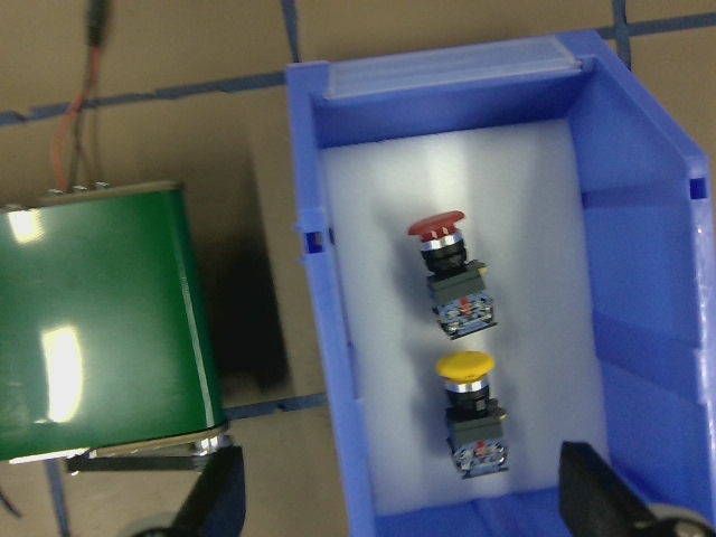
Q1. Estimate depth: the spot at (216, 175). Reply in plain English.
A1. In this image, the depth of the spot at (216, 175) is roughly 37.8 cm.

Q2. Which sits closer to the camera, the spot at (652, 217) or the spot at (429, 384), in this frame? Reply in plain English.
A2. Between the spot at (652, 217) and the spot at (429, 384), the one that comes first in depth is the spot at (652, 217).

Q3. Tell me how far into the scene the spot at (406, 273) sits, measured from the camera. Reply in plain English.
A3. The z-distance from the camera to the spot at (406, 273) is 35.9 cm.

